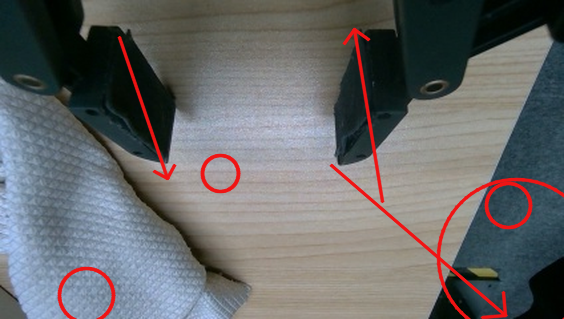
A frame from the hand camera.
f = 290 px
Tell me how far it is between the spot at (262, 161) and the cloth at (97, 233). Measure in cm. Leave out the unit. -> 7.5
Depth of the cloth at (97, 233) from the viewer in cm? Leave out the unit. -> 11.9
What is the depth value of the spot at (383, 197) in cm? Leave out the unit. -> 12.6
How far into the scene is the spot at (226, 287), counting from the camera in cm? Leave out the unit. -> 14.8
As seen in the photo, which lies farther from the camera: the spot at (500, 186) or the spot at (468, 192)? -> spot at (500, 186)
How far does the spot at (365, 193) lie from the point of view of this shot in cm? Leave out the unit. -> 12.5
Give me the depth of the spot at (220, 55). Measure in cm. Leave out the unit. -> 9.9
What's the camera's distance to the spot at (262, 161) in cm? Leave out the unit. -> 11.8
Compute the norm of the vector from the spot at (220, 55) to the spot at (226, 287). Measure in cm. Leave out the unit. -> 11.3
